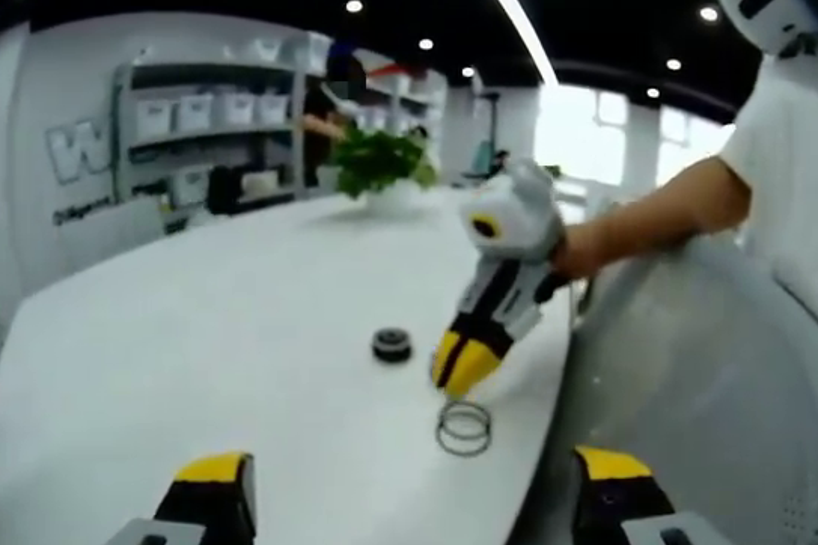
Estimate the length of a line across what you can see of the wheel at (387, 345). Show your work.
Actual span: about 3.8 cm
Endpoints: (372, 345), (410, 345)
Span in pixels = 410 - 372 = 38 px
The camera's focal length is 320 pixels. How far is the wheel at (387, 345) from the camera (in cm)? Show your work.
Depth = focal length * actual span / span in pixels = 320 * 3.8 / 38 = 32.0 cm
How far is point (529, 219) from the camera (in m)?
0.226
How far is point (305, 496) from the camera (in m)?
0.187
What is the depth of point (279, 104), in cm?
199.9
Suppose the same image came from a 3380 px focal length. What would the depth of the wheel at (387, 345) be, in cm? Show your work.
Depth = focal length * actual span / span in pixels = 3380 * 3.8 / 38 = 338.0 cm
